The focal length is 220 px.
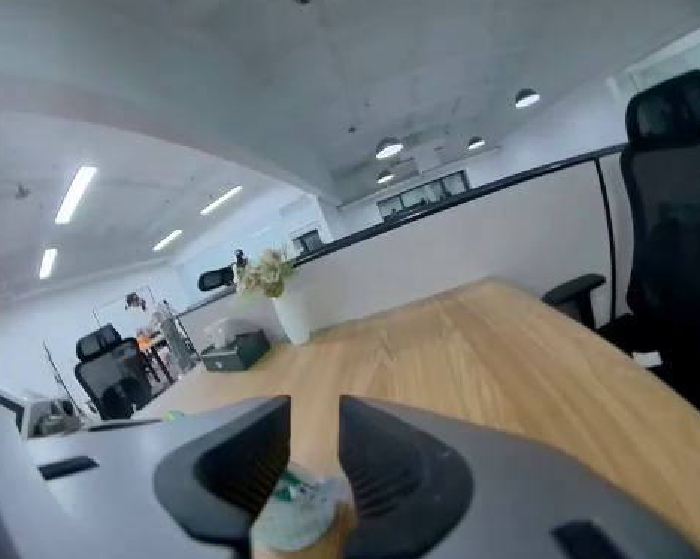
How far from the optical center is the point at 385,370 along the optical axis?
1.380 feet

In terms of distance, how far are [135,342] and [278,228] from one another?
4.073 m

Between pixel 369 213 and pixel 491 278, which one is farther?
pixel 369 213

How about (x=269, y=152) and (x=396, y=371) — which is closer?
(x=396, y=371)

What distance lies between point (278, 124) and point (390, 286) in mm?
3248

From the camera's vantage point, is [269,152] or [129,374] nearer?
[129,374]

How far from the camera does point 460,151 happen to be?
552.3 cm

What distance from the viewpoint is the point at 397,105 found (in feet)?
13.123

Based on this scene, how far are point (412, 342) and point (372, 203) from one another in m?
5.922

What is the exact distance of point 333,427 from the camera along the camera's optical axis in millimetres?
315

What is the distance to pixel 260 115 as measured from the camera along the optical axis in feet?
7.367

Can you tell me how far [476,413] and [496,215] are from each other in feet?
1.906

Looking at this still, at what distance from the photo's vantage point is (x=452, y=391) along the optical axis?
0.306 m

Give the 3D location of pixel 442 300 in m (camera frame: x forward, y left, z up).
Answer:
(0.629, -0.265, -0.058)

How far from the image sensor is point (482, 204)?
24.16 inches

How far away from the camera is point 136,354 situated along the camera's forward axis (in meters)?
1.043

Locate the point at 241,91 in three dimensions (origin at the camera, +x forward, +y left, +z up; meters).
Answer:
(1.878, 1.132, 2.123)

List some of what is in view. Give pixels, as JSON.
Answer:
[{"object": "pouch", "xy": [293, 510]}]
